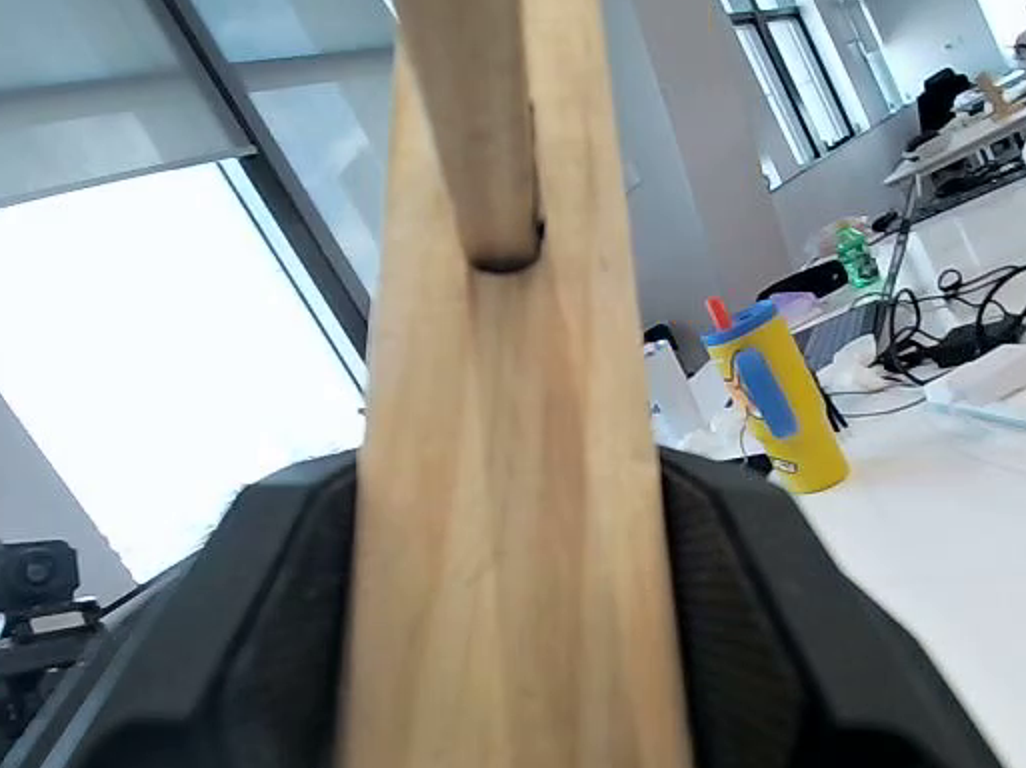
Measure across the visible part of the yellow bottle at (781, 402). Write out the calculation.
Real size ≈ 21.6 cm
Edges: (736, 316), (826, 487)
Size in pixels = √((826 − 736)² + (487 − 316)²) = 193 px
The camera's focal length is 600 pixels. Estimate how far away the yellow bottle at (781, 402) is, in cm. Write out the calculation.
Depth = focal length × real size / size in pixels = 600 × 21.6 / 193 = 67.2 cm
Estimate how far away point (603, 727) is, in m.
0.07
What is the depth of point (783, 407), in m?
0.64
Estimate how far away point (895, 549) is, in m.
0.52
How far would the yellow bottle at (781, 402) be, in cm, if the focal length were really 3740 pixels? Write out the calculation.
Depth = focal length × real size / size in pixels = 3740 × 21.6 / 193 = 418.6 cm
